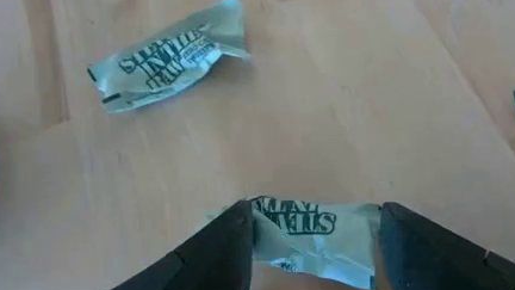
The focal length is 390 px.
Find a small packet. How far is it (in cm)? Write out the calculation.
Location: (162, 65)
Edge pixels: (101, 95), (244, 25)
Apparent size = √((244 - 101)² + (95 - 25)²) = 159 px
Real size ≈ 5.5 cm
Distance = focal length · real size / apparent size = 390 · 5.5 / 159 = 13.5 cm
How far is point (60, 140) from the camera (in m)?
0.136
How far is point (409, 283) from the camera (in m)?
0.087
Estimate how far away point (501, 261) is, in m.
0.070
